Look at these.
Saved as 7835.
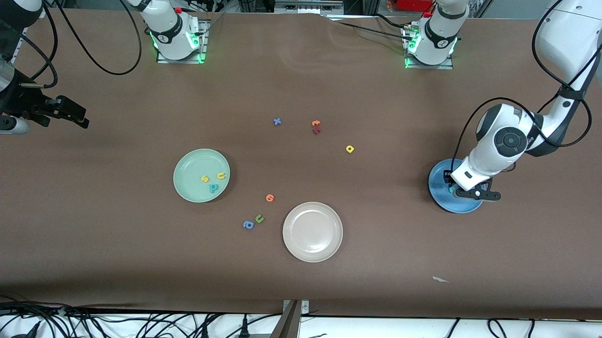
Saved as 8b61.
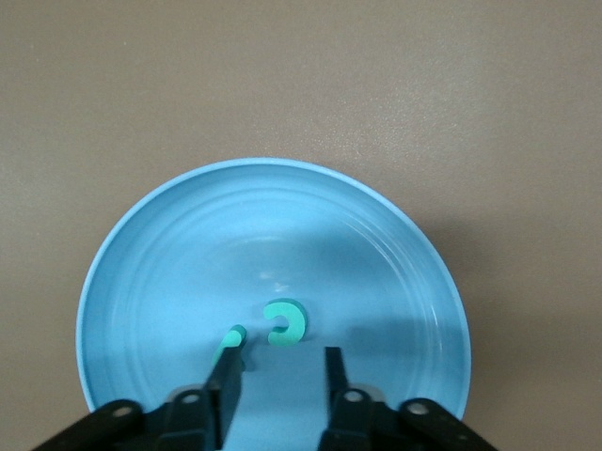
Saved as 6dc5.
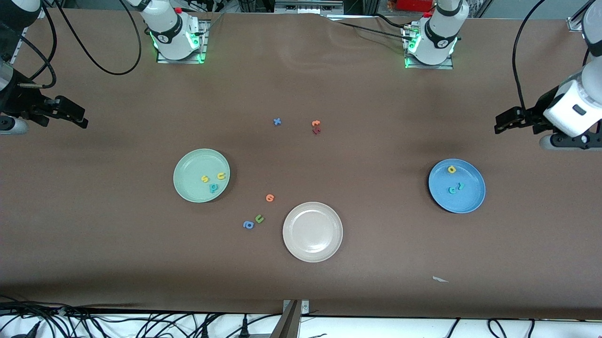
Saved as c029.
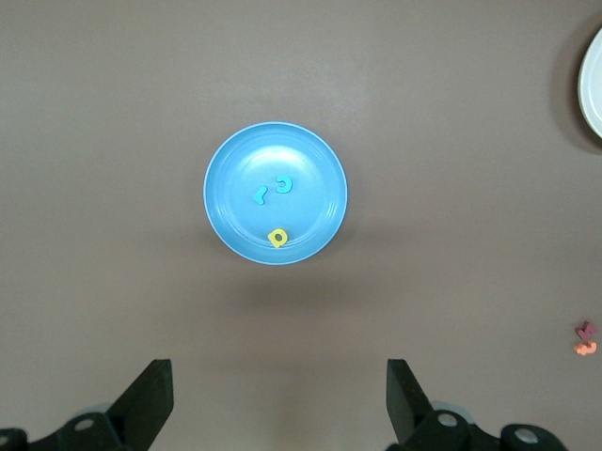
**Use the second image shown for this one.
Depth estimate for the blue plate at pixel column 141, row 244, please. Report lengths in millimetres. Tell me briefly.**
The camera is 188 millimetres from the blue plate at pixel column 141, row 244.

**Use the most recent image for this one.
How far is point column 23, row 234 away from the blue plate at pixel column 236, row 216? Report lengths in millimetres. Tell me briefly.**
About 319 millimetres apart.

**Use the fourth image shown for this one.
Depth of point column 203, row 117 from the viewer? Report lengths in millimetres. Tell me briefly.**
Roughly 501 millimetres from the viewpoint.

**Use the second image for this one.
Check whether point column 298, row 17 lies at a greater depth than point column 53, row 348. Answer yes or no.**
No.

